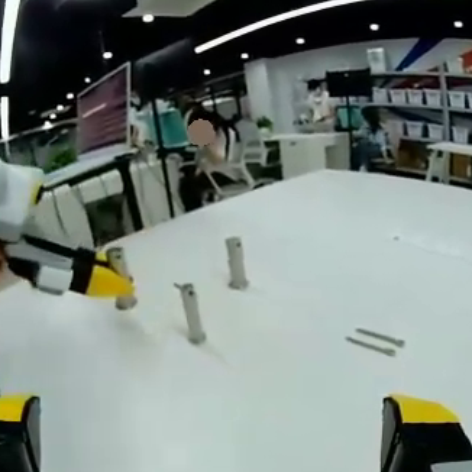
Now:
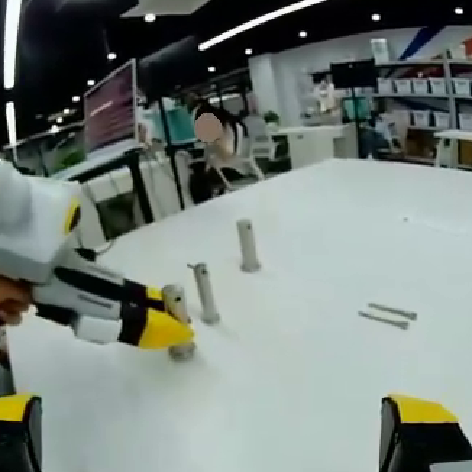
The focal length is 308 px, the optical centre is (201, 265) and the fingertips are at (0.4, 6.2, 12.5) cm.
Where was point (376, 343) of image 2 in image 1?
[363, 370]
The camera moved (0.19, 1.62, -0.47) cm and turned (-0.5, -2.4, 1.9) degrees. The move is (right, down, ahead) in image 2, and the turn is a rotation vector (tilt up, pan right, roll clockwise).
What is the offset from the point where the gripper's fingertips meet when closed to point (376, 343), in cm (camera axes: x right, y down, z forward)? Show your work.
Same point in image 1: (363, 370)
Lens distortion: too large to triangulate
Depth by eye ≈ 22.7 cm
Right of the camera ≈ 14.9 cm
Down from the camera ≈ 6.6 cm
Offset = (right, down, depth) - fingertips = (14.9, 6.6, 22.7) - (0.4, 6.2, 12.5) = (14.5, 0.4, 10.2) cm
Would the fingertips close on that exact spot? no
